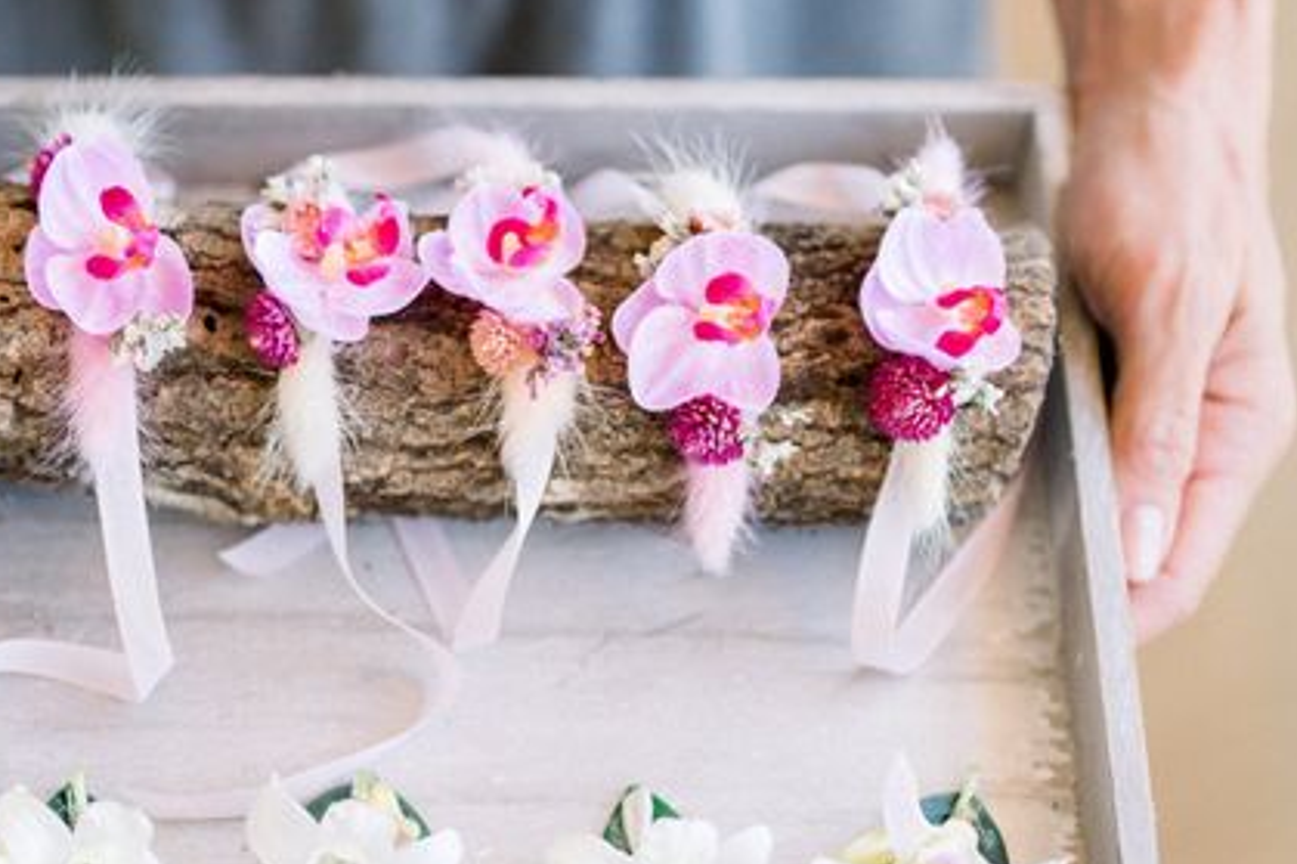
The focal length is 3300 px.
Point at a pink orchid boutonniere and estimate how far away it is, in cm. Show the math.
Position in the image: (707, 363)
Edges: (701, 187), (713, 574)
Size in pixels = √((713 - 701)² + (574 - 187)²) = 387 px
Real size ≈ 10.6 cm
Depth = focal length · real size / size in pixels = 3300 · 10.6 / 387 = 90.4 cm
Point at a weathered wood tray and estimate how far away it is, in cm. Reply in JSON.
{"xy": [515, 750], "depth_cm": 92.3}
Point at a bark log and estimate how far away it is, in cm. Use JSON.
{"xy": [453, 397], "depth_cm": 92.0}
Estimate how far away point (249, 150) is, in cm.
100.4
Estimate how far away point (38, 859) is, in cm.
87.9
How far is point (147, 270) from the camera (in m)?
0.913
